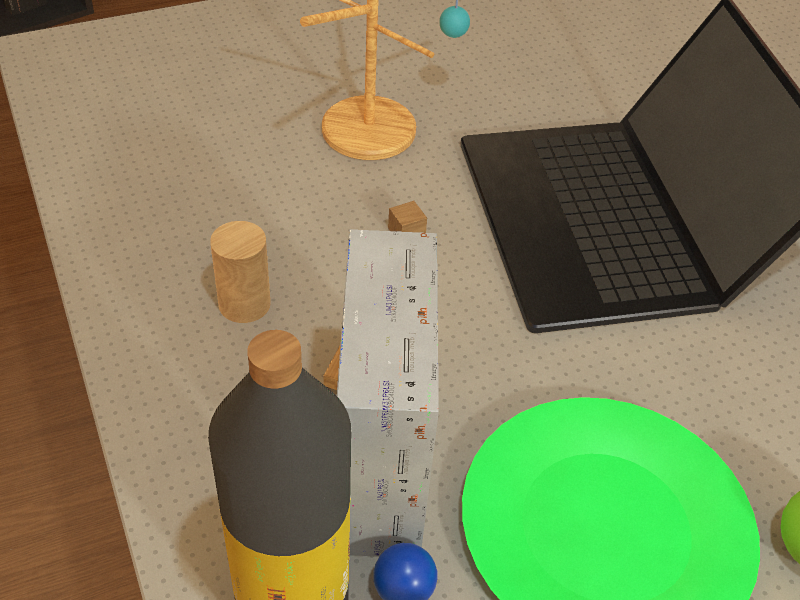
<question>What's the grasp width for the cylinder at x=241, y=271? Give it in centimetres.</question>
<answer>~5.0 cm</answer>
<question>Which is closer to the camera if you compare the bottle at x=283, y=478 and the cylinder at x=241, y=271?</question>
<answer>the bottle</answer>
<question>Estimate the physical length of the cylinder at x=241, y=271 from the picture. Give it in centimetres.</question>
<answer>~10.1 cm</answer>
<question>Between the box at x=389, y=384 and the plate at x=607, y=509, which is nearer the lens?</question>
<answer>the box</answer>
